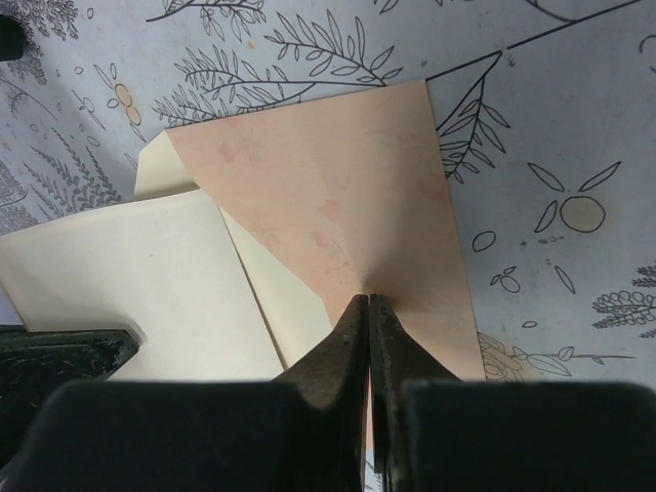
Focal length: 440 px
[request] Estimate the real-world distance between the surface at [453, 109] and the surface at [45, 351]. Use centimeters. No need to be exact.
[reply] The straight-line distance between the surface at [453, 109] and the surface at [45, 351] is 18 cm.
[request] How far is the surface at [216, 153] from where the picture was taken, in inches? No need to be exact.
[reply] Measured from the camera, the surface at [216, 153] is 6 in away.
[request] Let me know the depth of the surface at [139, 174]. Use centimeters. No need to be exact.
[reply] The surface at [139, 174] sits 20 cm from the camera.
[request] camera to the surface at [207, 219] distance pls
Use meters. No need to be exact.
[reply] Along the camera's viewing axis, the surface at [207, 219] is 0.18 m out.
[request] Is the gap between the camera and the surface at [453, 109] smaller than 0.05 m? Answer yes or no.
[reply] no
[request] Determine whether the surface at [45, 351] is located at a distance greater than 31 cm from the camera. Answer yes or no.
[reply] no
